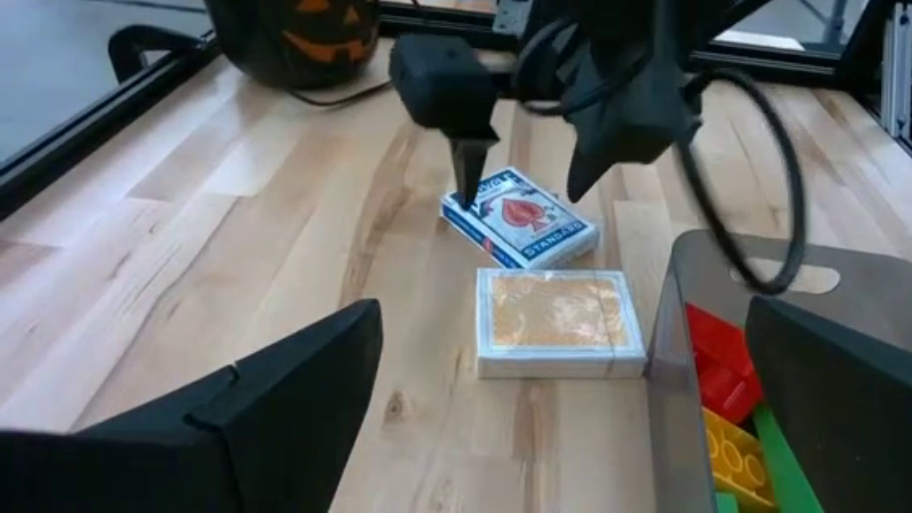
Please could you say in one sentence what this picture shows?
It shows a robot workspace with black gripper parts over a wooden table that holds card boxes and a bin of colourful plastic blocks.

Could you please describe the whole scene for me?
A light wooden tabletop holds two small card boxes, one showing a red spade design and the other an orange-tan face with a white border. On the right is a grey bin with red, yellow and green plastic blocks, and a dark pot with an orange jack-o'-lantern face stands at the back. Black gripper parts and looping cables are visible above the table and at the edges of the view.

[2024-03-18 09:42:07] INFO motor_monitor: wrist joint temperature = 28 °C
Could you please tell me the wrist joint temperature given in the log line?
The logged wrist joint temperature is 28 °C.

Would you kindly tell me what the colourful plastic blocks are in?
In the grey bin.

